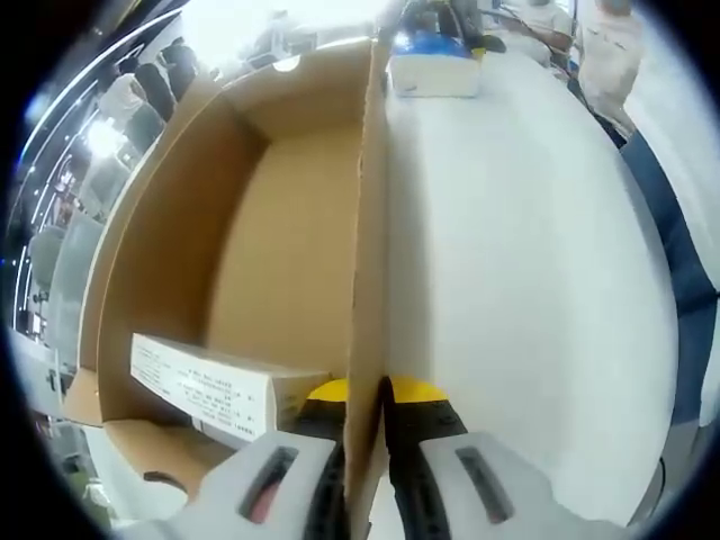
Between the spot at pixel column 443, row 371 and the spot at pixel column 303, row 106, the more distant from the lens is the spot at pixel column 303, row 106.
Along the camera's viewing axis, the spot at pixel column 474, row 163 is 17 cm out.
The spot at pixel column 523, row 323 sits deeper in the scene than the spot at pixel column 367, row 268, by 3 cm.
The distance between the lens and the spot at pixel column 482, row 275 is 14 cm.
